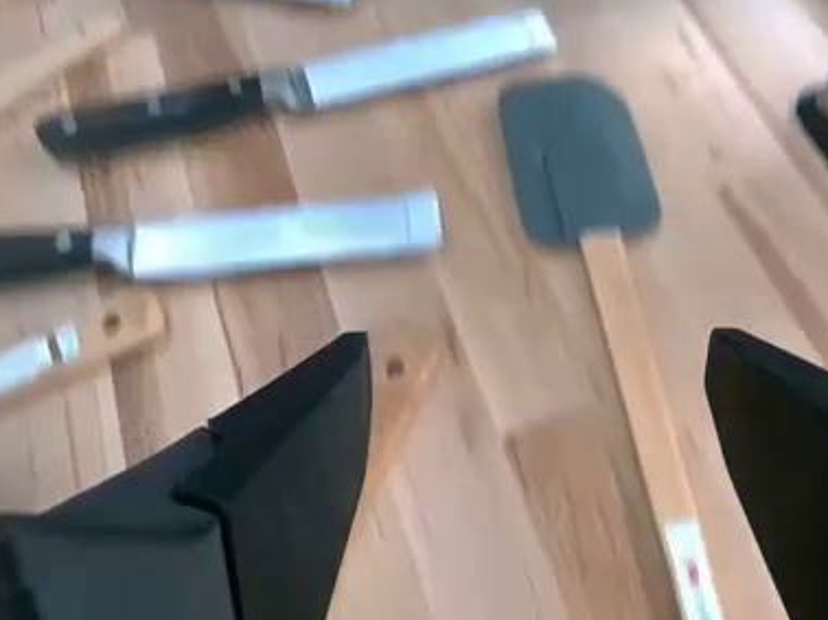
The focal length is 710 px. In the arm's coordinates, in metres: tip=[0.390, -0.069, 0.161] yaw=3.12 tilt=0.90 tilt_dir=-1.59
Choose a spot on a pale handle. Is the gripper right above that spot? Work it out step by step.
Pale handle: pixel (69, 353)
Spot straight below the gripper: (518, 529)
Error right in the picture ~ -0.171 m
Error up in the picture ~ 0.059 m
Picture right, in the arm's axes = (cos(yaw), sin(yaw)) = (cos(3.12), sin(3.12)) = (-1.000, 0.022)
Picture up, in the arm's axes = (-sin(yaw), cos(yaw)) = (-0.022, -1.000)
Move = error right * picture right + error up * picture up = -0.171 * (-1.000, 0.022) + 0.059 * (-0.022, -1.000) = (0.170, -0.063) m
Target = tip + move = (0.390, -0.069) + (0.170, -0.063) = (0.560, -0.132) m
Distance to move = sqrt(0.170**2 + (-0.063)**2) = 0.181 m
Lined up (within 0.02 m)? 0.181 >= 0.02, so no
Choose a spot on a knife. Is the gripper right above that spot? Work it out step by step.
Knife: pixel (467, 49)
Spot straight below the gripper: (518, 529)
Error right in the picture ~ -0.021 m
Error up in the picture ~ 0.222 m
Picture right, in the arm's axes = (cos(yaw), sin(yaw)) = (cos(3.12), sin(3.12)) = (-1.000, 0.022)
Picture up, in the arm's axes = (-sin(yaw), cos(yaw)) = (-0.022, -1.000)
Move = error right * picture right + error up * picture up = -0.021 * (-1.000, 0.022) + 0.222 * (-0.022, -1.000) = (0.016, -0.222) m
Target = tip + move = (0.390, -0.069) + (0.016, -0.222) = (0.406, -0.291) m
Distance to move = sqrt(0.016**2 + (-0.222)**2) = 0.223 m
Lined up (within 0.02 m)? 0.223 >= 0.02, so no
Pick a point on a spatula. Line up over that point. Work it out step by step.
Spatula: pixel (581, 169)
Spot straight below the gripper: (518, 529)
Error right in the picture ~ 0.031 m
Error up in the picture ~ 0.150 m
Picture right, in the arm's axes = (cos(yaw), sin(yaw)) = (cos(3.12), sin(3.12)) = (-1.000, 0.022)
Picture up, in the arm's axes = (-sin(yaw), cos(yaw)) = (-0.022, -1.000)
Move = error right * picture right + error up * picture up = 0.031 * (-1.000, 0.022) + 0.150 * (-0.022, -1.000) = (-0.034, -0.149) m
Target = tip + move = (0.390, -0.069) + (-0.034, -0.149) = (0.356, -0.218) m
Distance to move = sqrt((-0.034)**2 + (-0.149)**2) = 0.153 m
Lined up to begin with (within 0.02 m)? 0.153 >= 0.02, so no
